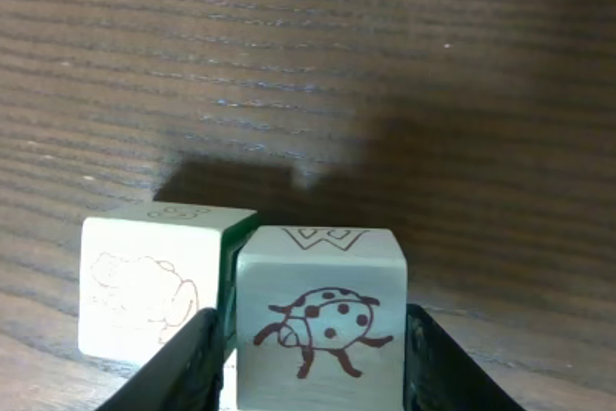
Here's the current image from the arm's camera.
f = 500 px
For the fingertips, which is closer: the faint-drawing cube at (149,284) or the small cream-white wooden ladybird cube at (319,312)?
The small cream-white wooden ladybird cube.

